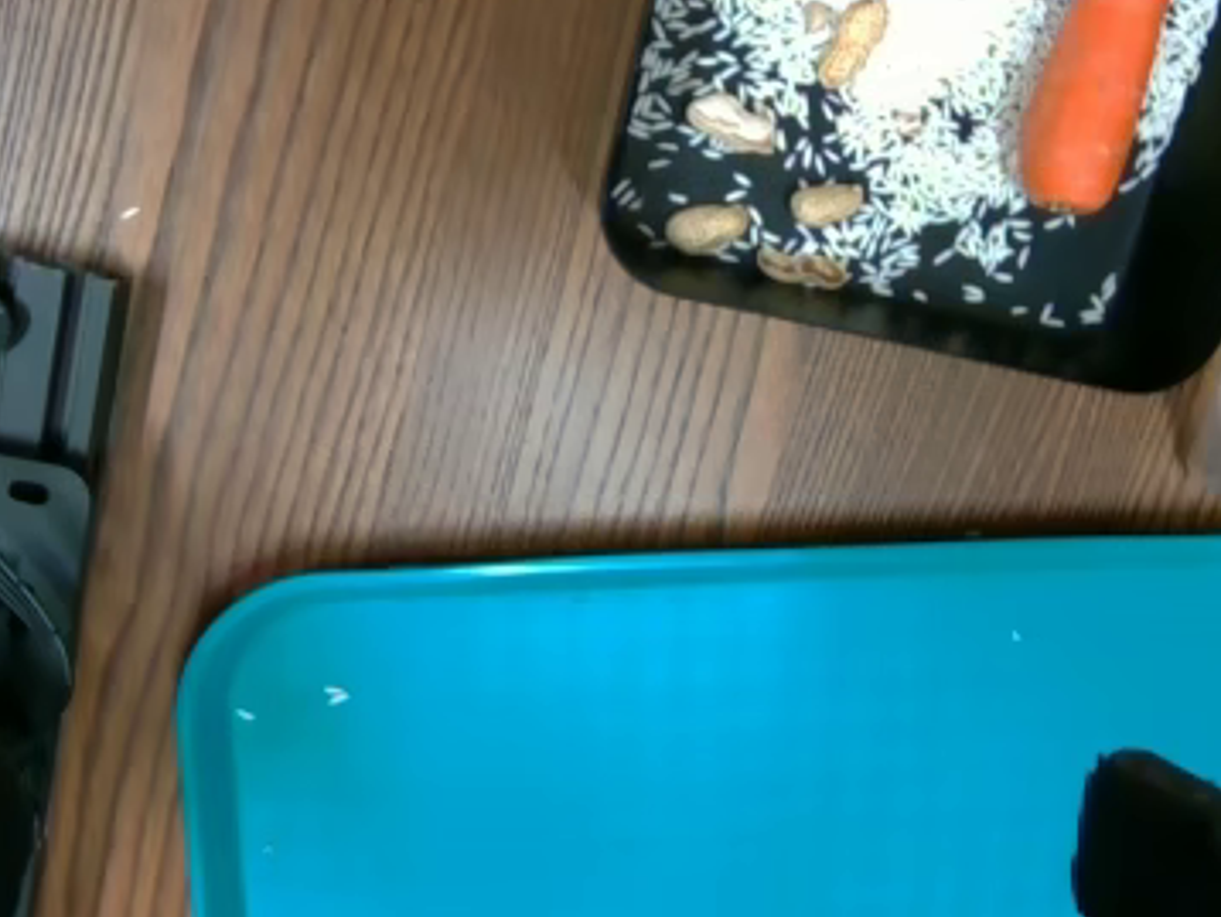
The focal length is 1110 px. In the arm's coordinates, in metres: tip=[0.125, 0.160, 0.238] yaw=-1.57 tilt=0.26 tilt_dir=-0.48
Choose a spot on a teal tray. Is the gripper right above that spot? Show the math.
Teal tray: pixel (663, 785)
Where the gripper would land: (456, 327)
Error right in the picture ≈ 0.069 m
Error up in the picture ≈ -0.159 m
Picture right, in the arm's axes = (cos(yaw), sin(yaw)) = (cos(-1.57), sin(-1.57)) = (0.001, -1.000)
Picture up, in the arm's axes = (-sin(yaw), cos(yaw)) = (1.000, 0.001)
Move = error right × picture right + error up × picture up = 0.069 × (0.001, -1.000) + (-0.159) × (1.000, 0.001) = (-0.159, -0.069) m
New position = tip + move = (0.125, 0.160) + (-0.159, -0.069) = (-0.034, 0.091) m
Distance to move = √((-0.159)² + (-0.069)²) = 0.173 m
Lined up (within 0.02 m)? 0.173 ≥ 0.02, so no
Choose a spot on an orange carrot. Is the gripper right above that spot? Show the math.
Orange carrot: pixel (1086, 107)
Where the gripper would land: (456, 327)
Error right in the picture ≈ 0.176 m
Error up in the picture ≈ 0.066 m
Picture right, in the arm's axes = (cos(yaw), sin(yaw)) = (cos(-1.57), sin(-1.57)) = (0.001, -1.000)
Picture up, in the arm's axes = (-sin(yaw), cos(yaw)) = (1.000, 0.001)
Move = error right × picture right + error up × picture up = 0.176 × (0.001, -1.000) + 0.066 × (1.000, 0.001) = (0.066, -0.176) m
New position = tip + move = (0.125, 0.160) + (0.066, -0.176) = (0.191, -0.016) m
Distance to move = √(0.066² + (-0.176)²) = 0.188 m
Lined up (within 0.02 m)? 0.188 ≥ 0.02, so no
